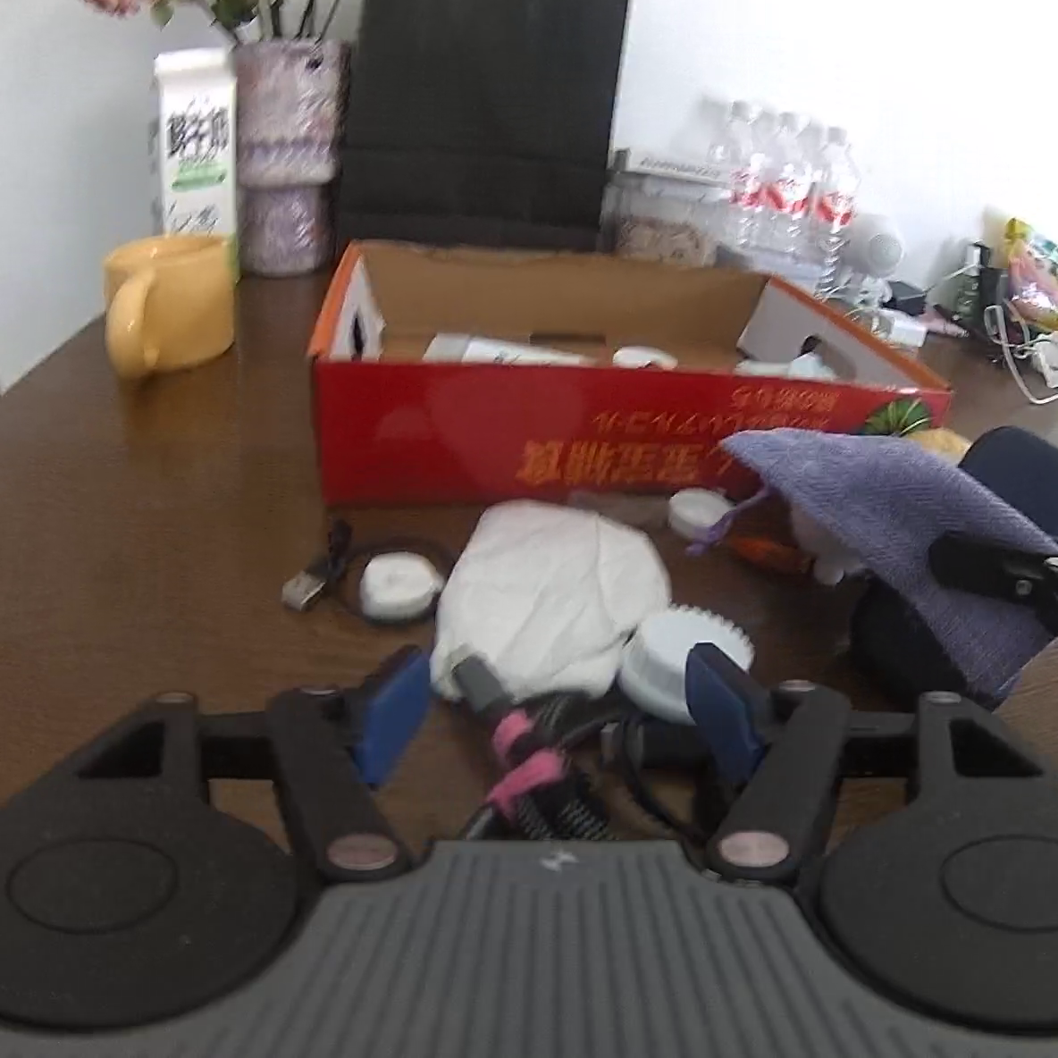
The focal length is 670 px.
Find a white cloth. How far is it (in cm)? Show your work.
Location: (547, 591)
Endpoints: (440, 599), (668, 602)
Size in the image = sqrt((668 - 440)^2 + (602 - 599)^2) = 228 px
Actual size ≈ 8.0 cm
Depth = focal length * actual size / size in the image = 670 * 8.0 / 228 = 23.5 cm
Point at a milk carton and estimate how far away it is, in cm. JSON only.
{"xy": [195, 128], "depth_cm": 46.2}
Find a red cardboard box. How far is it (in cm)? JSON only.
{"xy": [408, 426], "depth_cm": 26.6}
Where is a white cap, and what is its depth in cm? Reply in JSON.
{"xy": [656, 656], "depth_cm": 19.1}
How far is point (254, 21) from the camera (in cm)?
46.3
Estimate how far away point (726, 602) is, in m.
0.263
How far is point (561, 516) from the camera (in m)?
0.272
